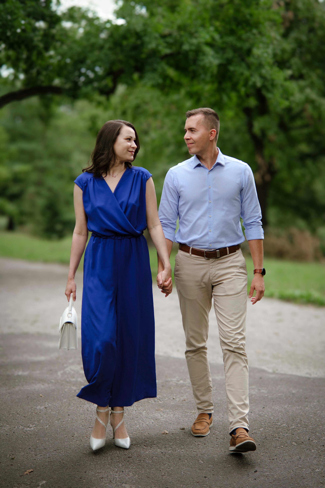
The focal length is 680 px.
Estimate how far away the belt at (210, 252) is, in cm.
363.4
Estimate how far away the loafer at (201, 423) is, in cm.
388.0
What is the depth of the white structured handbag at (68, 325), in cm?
361.0
